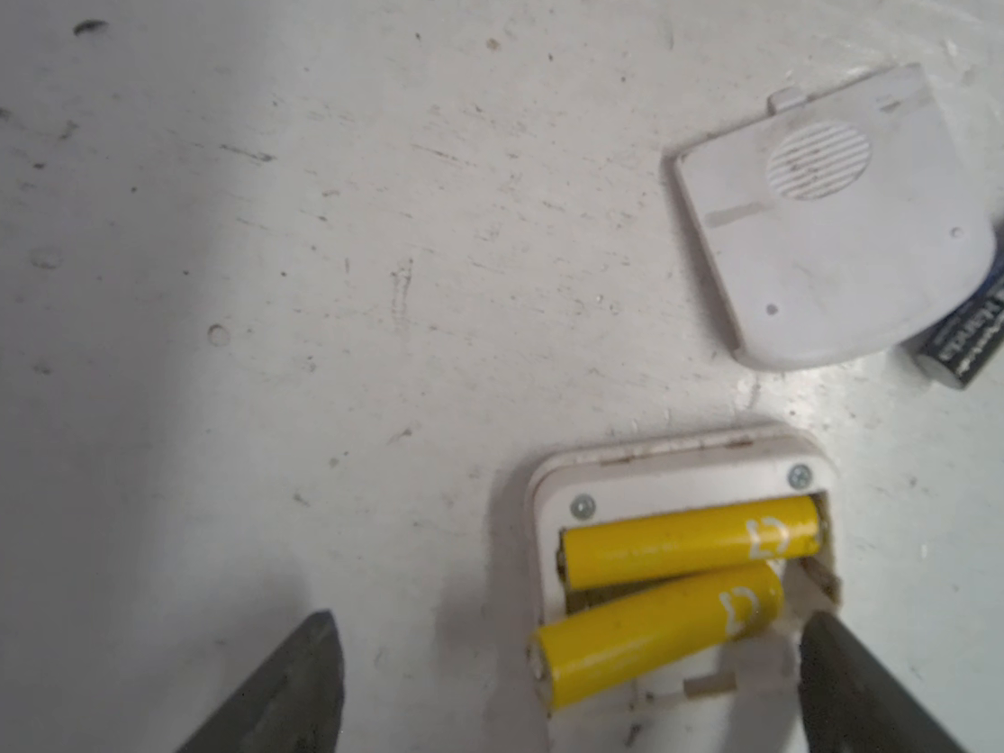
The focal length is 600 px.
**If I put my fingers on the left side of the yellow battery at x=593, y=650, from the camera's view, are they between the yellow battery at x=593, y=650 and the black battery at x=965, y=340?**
No

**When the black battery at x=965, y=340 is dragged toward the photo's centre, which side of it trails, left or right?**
Right

